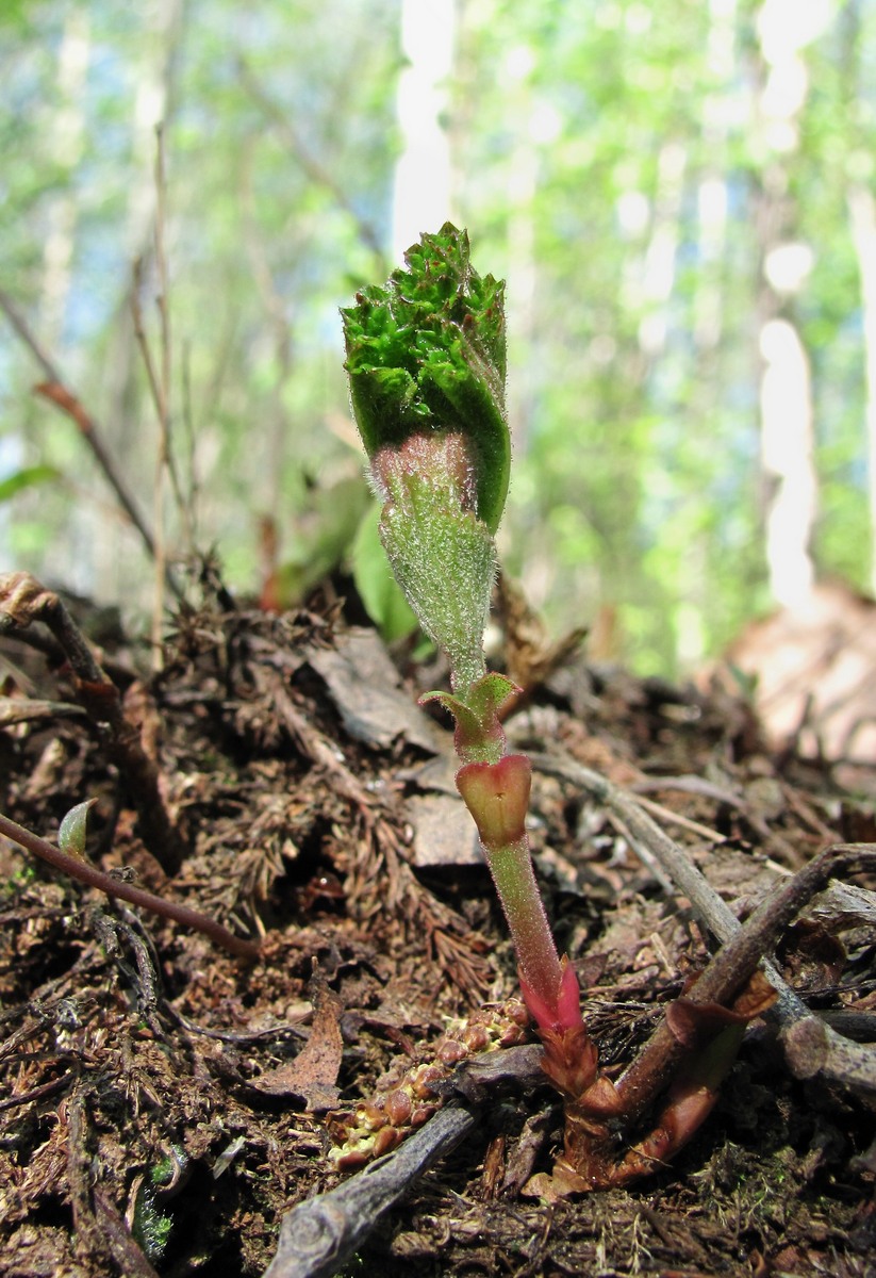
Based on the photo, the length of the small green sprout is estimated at 7 centimeters.
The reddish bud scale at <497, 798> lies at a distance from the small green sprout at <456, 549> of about 2 centimeters.
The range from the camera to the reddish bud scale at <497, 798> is 10 centimeters.
